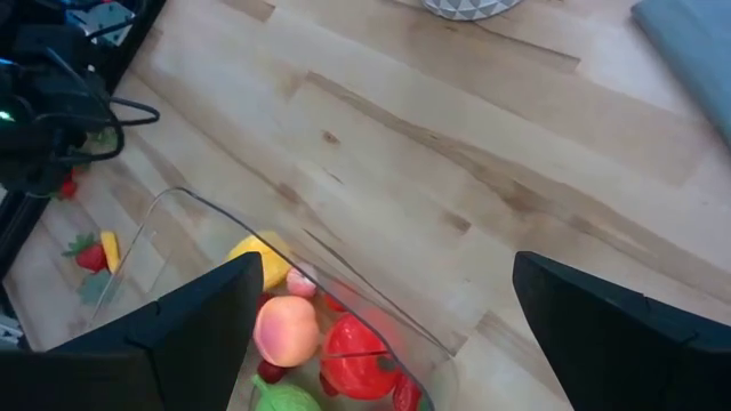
### If the yellow fruit at (275, 266) were moved farther out on its current side of the gripper, which way would it go in the image, left or right?
Left

### Measuring the green fruit at (278, 395)'s sideways offset from the gripper along the camera's right-to-left axis, is it positive or negative?
Positive

### Suppose the gripper picks items starting from the bottom of the frame and working up. Which of the green fruit at (278, 395) or the yellow fruit at (275, 266) does it pick first?
The green fruit

